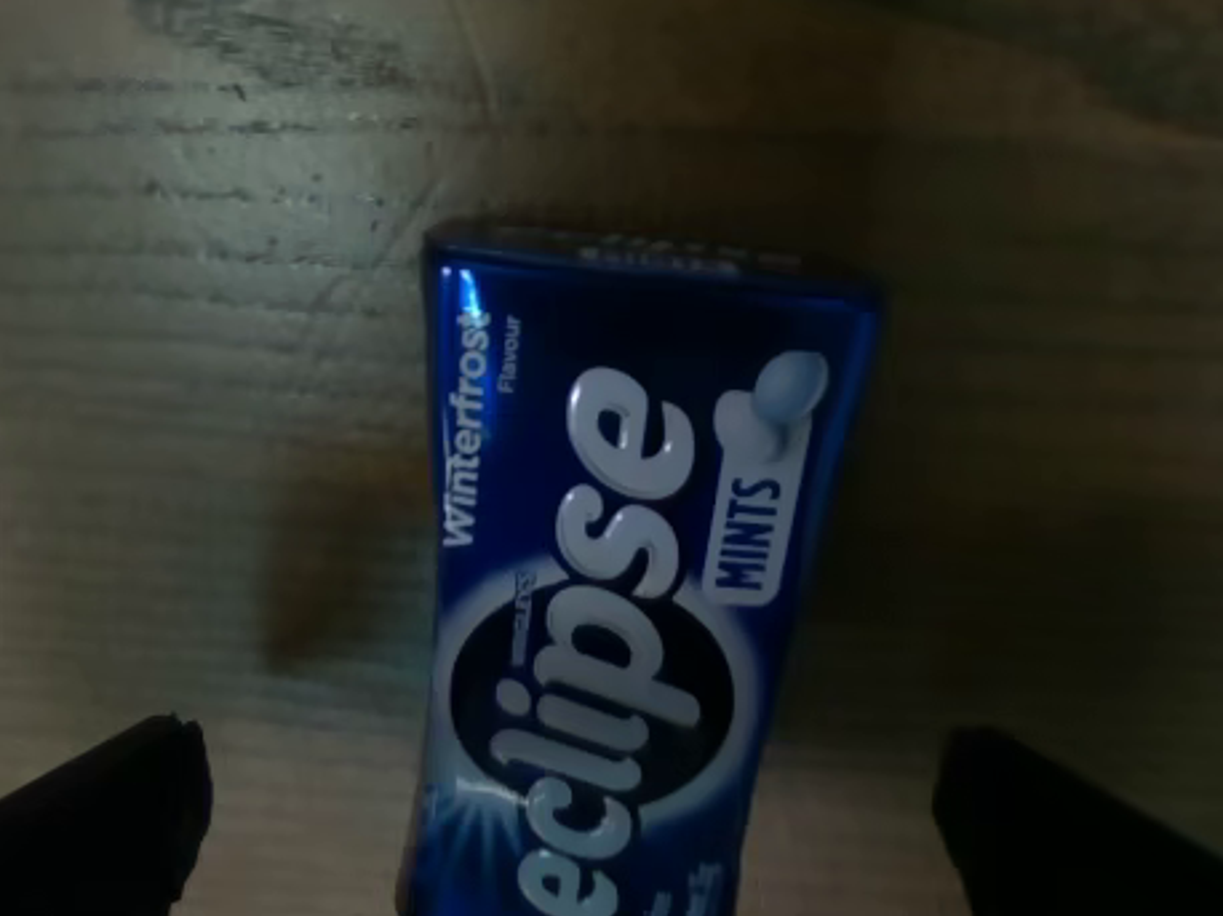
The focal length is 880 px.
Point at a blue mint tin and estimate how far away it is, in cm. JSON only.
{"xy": [642, 636], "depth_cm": 7.7}
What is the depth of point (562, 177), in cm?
8.7
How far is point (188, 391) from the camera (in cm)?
9.5
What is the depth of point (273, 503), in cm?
9.9
